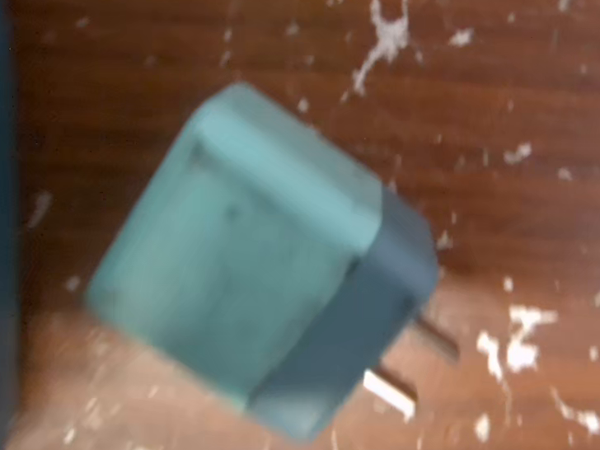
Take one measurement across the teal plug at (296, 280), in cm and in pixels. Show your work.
True size ≈ 4.6 cm
Edge pixels: (146, 186), (394, 342)
Apparent size = √((394 − 146)² + (342 − 186)²) = 293 px
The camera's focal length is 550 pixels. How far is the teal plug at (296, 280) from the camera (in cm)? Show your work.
Distance = focal length × true size ÷ apparent size = 550 × 4.6 ÷ 293 = 8.6 cm
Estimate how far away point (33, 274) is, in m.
0.118
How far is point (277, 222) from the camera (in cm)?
8.3
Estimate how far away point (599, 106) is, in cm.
10.9
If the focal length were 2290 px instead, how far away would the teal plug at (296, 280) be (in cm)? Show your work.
Distance = focal length × true size ÷ apparent size = 2290 × 4.6 ÷ 293 = 36.0 cm
